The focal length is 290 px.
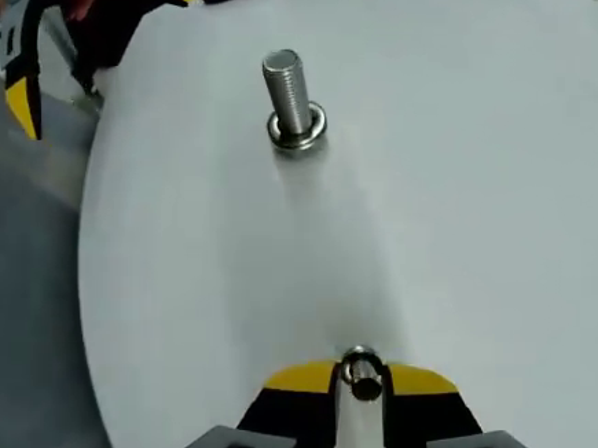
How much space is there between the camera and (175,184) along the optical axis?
19.0 cm

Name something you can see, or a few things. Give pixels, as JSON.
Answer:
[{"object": "small washer", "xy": [359, 356]}]

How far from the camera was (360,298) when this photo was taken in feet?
0.471

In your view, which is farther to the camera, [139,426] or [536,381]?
[139,426]

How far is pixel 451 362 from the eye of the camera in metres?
0.123

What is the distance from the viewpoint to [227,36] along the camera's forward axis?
0.247m

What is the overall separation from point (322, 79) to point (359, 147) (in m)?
0.071

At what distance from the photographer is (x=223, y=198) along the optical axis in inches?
7.01

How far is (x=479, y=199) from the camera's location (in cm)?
14.9

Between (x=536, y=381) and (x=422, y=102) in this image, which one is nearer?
(x=536, y=381)

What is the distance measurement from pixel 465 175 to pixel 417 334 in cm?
10.0

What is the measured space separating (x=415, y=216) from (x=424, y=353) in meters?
0.075

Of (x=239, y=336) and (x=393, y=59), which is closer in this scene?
(x=239, y=336)

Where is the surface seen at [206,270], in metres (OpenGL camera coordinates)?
(-0.055, -0.026, -0.164)

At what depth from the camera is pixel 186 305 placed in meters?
0.160

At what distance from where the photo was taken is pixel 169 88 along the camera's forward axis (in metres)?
0.233

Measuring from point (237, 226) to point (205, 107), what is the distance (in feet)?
0.357

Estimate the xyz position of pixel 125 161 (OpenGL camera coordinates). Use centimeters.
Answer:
(-14.8, 5.3, -21.1)
